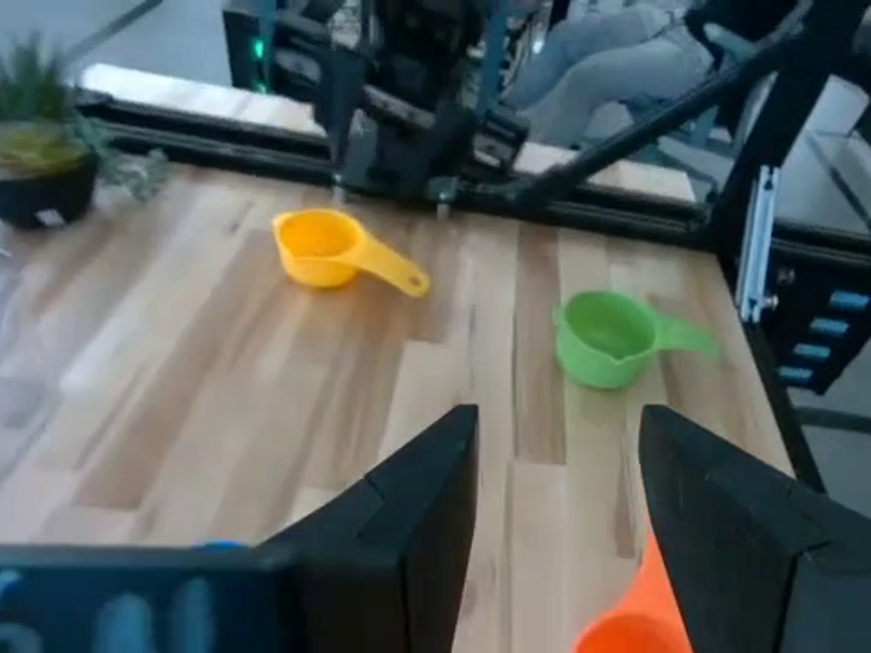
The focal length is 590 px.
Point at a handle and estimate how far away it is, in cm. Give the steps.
Position in the image: (371, 256)
Edges: (356, 249), (429, 285)
Size in the image = sqrt((429 - 356)**2 + (285 - 249)**2) = 81 px
Actual size ~ 6.7 cm
Depth = focal length * actual size / size in the image = 590 * 6.7 / 81 = 48.8 cm
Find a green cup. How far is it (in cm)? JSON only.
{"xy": [612, 332], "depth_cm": 49.9}
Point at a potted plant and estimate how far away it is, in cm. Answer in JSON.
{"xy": [24, 153], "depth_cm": 45.2}
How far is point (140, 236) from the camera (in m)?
0.517
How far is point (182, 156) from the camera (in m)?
0.604
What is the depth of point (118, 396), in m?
0.399
